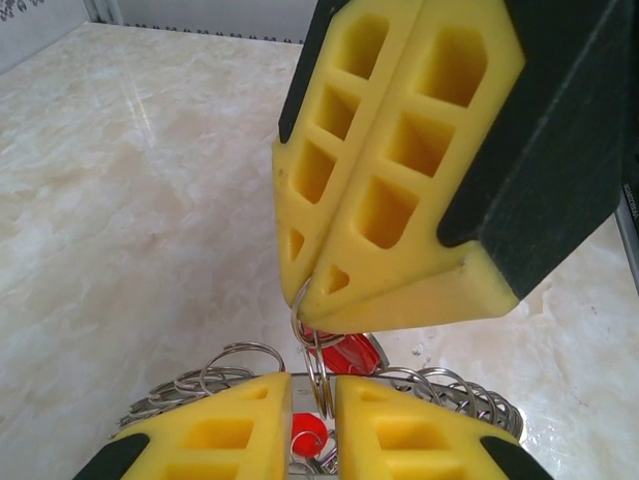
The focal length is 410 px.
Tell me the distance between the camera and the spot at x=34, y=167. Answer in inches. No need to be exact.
15
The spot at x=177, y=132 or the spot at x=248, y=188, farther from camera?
spot at x=177, y=132
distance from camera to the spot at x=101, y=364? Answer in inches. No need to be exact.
10
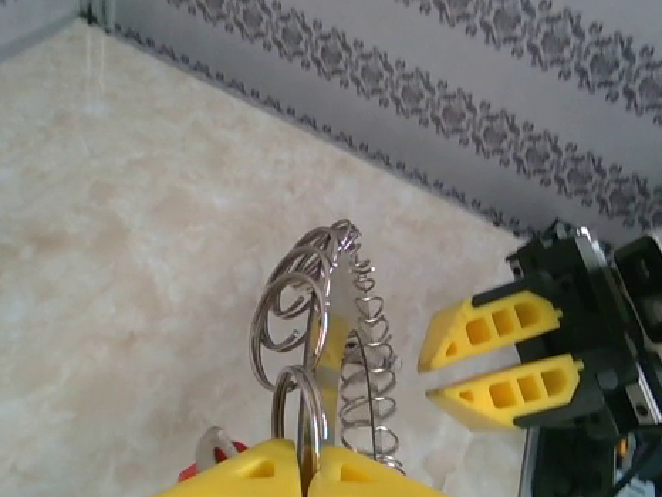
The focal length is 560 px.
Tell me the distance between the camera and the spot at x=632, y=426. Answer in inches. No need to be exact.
10
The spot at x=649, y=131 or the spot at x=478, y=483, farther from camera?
spot at x=649, y=131
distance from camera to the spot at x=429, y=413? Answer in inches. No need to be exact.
20
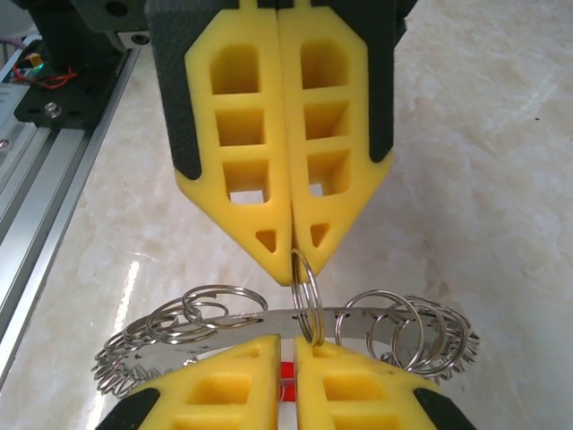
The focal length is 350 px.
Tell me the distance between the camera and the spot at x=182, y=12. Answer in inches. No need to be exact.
3
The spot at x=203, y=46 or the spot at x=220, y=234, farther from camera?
spot at x=220, y=234
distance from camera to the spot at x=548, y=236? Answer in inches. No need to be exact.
11
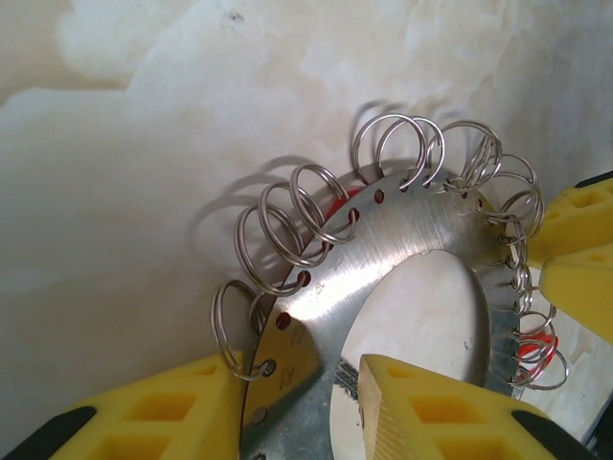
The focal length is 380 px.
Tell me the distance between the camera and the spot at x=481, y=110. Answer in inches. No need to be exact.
6
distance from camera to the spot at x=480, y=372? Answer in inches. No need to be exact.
6
